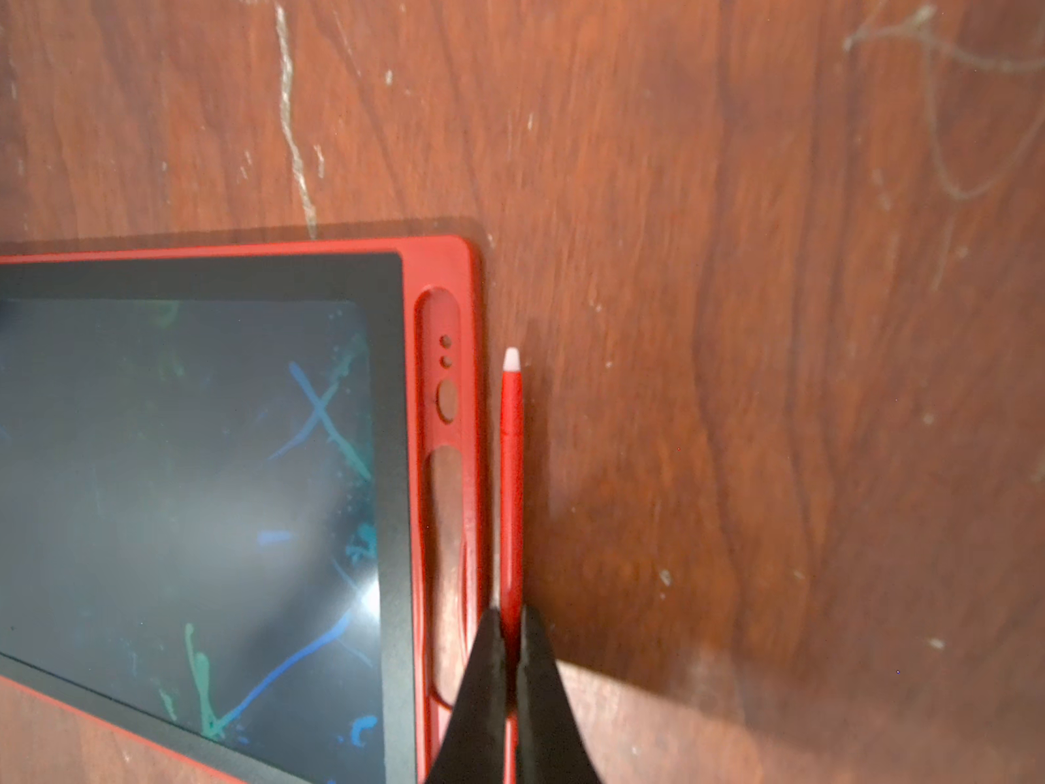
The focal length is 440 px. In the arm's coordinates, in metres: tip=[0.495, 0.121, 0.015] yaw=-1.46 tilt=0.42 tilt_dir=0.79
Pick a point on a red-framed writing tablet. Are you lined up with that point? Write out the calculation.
Red-framed writing tablet: pixel (159, 475)
Spot straight below the gripper: (519, 638)
Gap right in the picture ~ -0.101 m
Gap up in the picture ~ 0.025 m
Picture right, in the arm's axes = (cos(yaw), sin(yaw)) = (cos(-1.46), sin(-1.46)) = (0.111, -0.994)
Picture up, in the arm's axes = (-sin(yaw), cos(yaw)) = (0.994, 0.111)
Move = gap right * picture right + gap up * picture up = -0.101 * (0.111, -0.994) + 0.025 * (0.994, 0.111) = (0.014, 0.103) m
New position = tip + move = (0.495, 0.121) + (0.014, 0.103) = (0.509, 0.224) m
Length of the move = sqrt(0.014**2 + 0.103**2) = 0.104 m
Lined up (within 0.02 m)? 0.104 >= 0.02, so no
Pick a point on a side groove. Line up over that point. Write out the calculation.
Side groove: pixel (446, 543)
Spot straight below the gripper: (519, 638)
Gap right in the picture ~ -0.016 m
Gap up in the picture ~ 0.019 m
Picture right, in the arm's axes = (cos(yaw), sin(yaw)) = (cos(-1.46), sin(-1.46)) = (0.111, -0.994)
Picture up, in the arm's axes = (-sin(yaw), cos(yaw)) = (0.994, 0.111)
Move = gap right * picture right + gap up * picture up = -0.016 * (0.111, -0.994) + 0.019 * (0.994, 0.111) = (0.017, 0.018) m
New position = tip + move = (0.495, 0.121) + (0.017, 0.018) = (0.512, 0.139) m
Length of the move = sqrt(0.017**2 + 0.018**2) = 0.025 m
Lined up already (within 0.02 m)? 0.025 >= 0.02, so no
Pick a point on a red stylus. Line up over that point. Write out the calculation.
Red stylus: pixel (511, 489)
Spot straight below the gripper: (519, 638)
Gap right in the picture ~ 0.001 m
Gap up in the picture ~ 0.033 m
Picture right, in the arm's axes = (cos(yaw), sin(yaw)) = (cos(-1.46), sin(-1.46)) = (0.111, -0.994)
Picture up, in the arm's axes = (-sin(yaw), cos(yaw)) = (0.994, 0.111)
Move = gap right * picture right + gap up * picture up = 0.001 * (0.111, -0.994) + 0.033 * (0.994, 0.111) = (0.033, 0.003) m
New position = tip + move = (0.495, 0.121) + (0.033, 0.003) = (0.528, 0.124) m
Length of the move = sqrt(0.033**2 + 0.003**2) = 0.033 m
Lined up already (within 0.02 m)? 0.033 >= 0.02, so no
